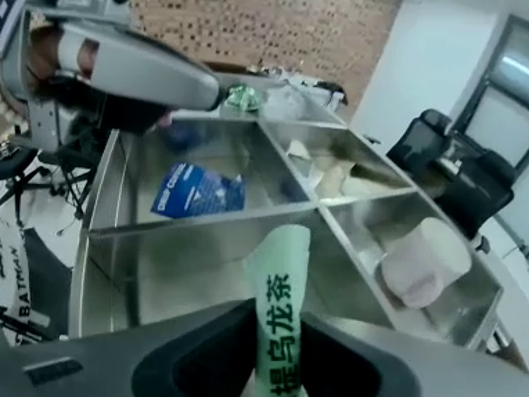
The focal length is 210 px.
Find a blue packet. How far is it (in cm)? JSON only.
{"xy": [197, 188], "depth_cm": 28.1}
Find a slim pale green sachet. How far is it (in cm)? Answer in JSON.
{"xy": [279, 328], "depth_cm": 9.1}
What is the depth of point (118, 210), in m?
0.234
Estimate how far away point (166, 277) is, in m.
0.202
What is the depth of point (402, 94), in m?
2.290
